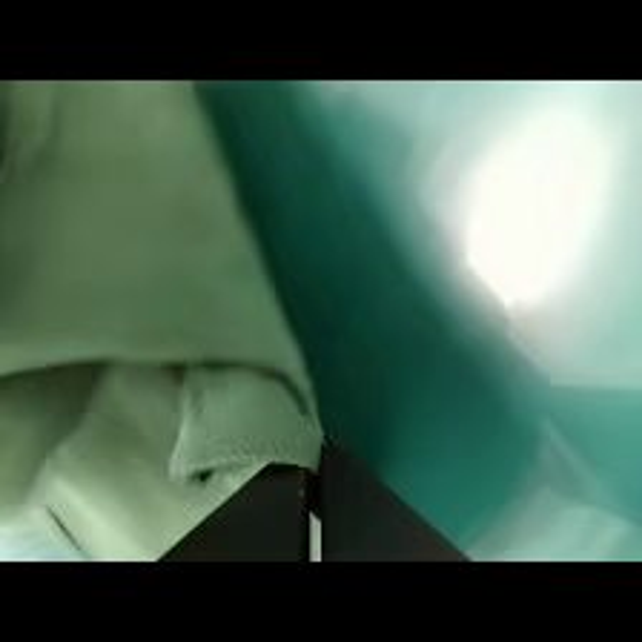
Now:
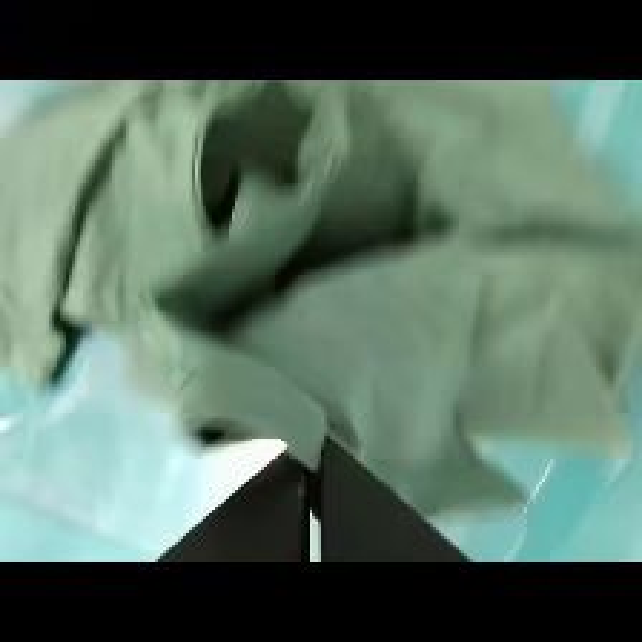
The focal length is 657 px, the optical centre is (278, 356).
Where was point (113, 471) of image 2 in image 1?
out of view
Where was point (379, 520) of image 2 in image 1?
on the gripper
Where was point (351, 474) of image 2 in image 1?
on the gripper
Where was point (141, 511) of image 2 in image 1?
out of view
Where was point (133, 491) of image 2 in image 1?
out of view
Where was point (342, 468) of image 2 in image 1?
on the gripper
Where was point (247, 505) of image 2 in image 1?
on the gripper
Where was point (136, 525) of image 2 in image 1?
out of view
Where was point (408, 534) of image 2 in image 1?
on the gripper
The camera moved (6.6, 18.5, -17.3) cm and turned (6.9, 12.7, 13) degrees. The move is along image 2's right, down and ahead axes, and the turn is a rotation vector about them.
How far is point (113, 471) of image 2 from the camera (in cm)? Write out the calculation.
Match in image 1: out of view, so can't triangulate
Depth by eye: about 44.9 cm
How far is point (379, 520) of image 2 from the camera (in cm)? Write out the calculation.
Match in image 1: it moves with the camera, so can't triangulate
Depth by eye: about 11.8 cm
